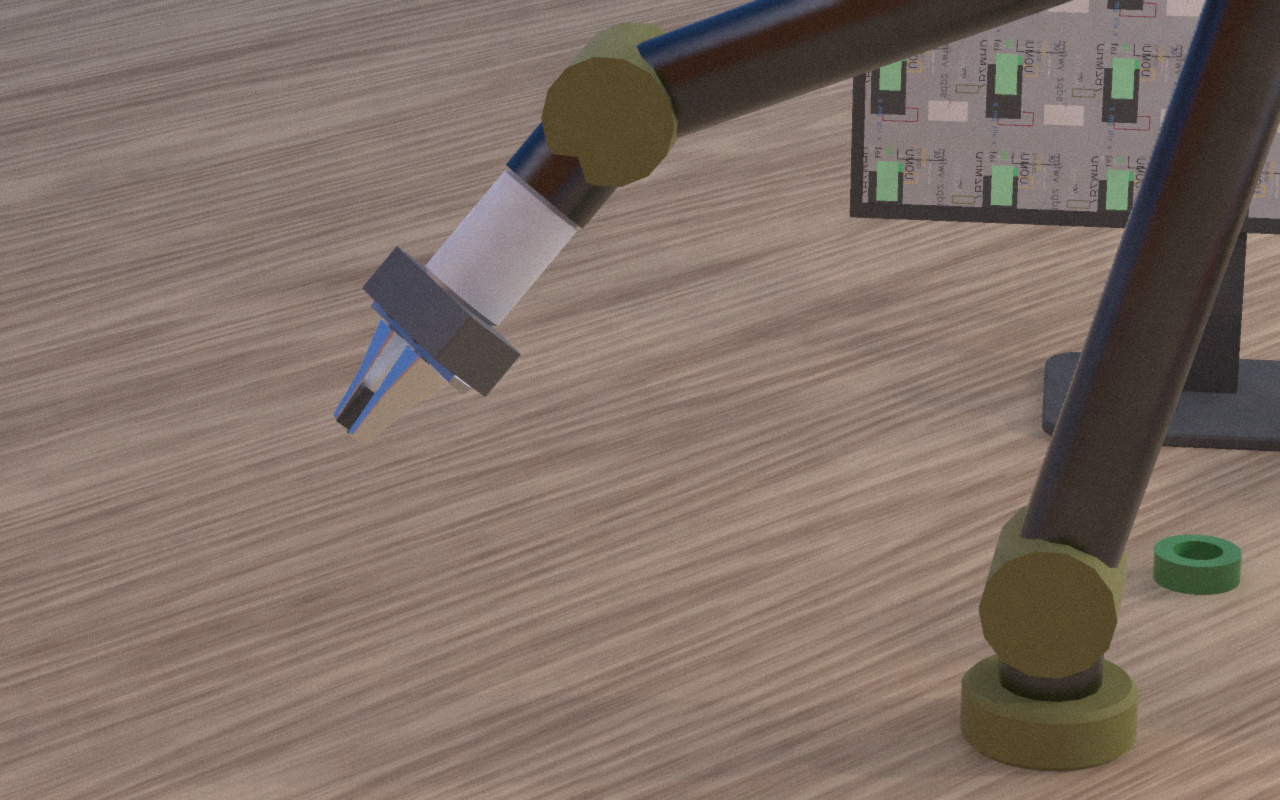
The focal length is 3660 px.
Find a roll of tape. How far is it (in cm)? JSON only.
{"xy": [1197, 564], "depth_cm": 229.0}
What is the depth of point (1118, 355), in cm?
198.2
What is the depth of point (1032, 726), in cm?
204.0
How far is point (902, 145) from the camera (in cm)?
257.4
